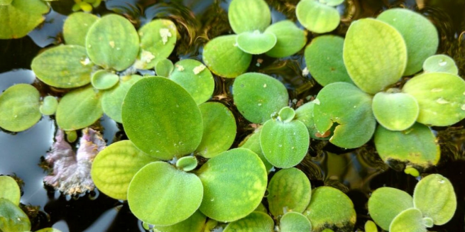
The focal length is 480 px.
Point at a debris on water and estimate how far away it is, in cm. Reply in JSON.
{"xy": [73, 162], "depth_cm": 17.4}
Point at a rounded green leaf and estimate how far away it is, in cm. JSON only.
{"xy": [162, 118], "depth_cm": 15.6}
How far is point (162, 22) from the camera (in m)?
0.188
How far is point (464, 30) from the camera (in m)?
0.192
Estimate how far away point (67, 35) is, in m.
0.187
